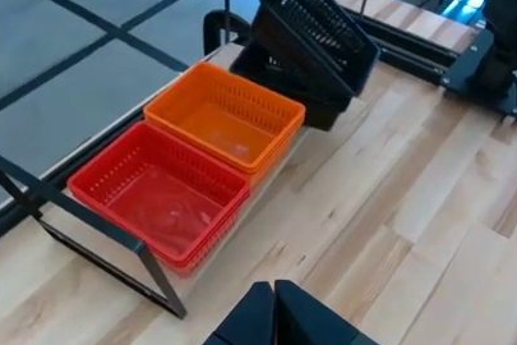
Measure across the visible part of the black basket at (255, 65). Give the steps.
Real size ≈ 15.5 cm
Opposite edges: (237, 59), (337, 116)
Size in the image = √((337 - 237)² + (116 - 59)²) = 115 px
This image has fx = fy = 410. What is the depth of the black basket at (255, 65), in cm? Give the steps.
Depth = focal length · real size / size in the image = 410 · 15.5 / 115 = 55.3 cm
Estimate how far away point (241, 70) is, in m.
0.55
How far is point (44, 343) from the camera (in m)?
0.44
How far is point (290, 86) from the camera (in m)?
0.53
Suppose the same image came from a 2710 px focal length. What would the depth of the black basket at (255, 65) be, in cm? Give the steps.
Depth = focal length · real size / size in the image = 2710 · 15.5 / 115 = 365.3 cm
